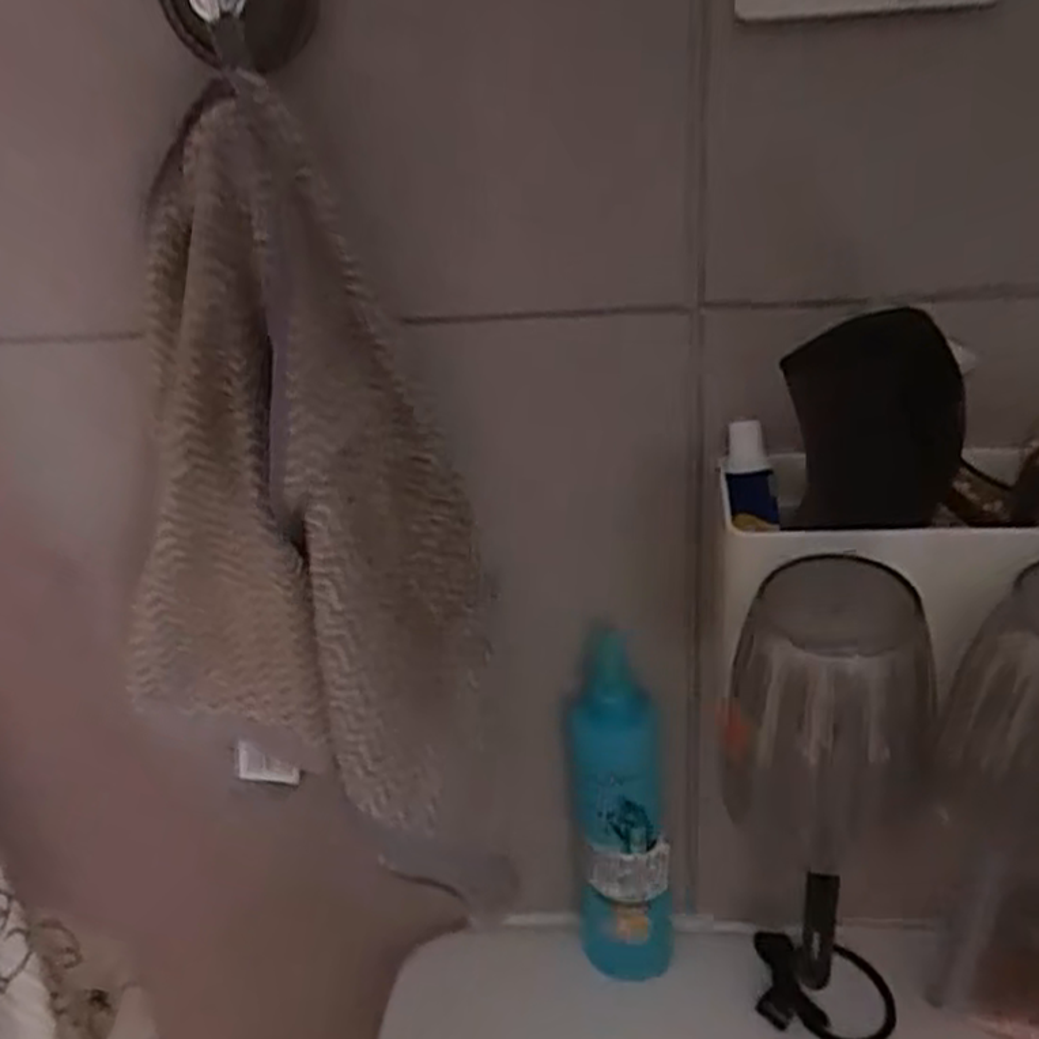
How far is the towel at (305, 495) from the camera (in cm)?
39.4
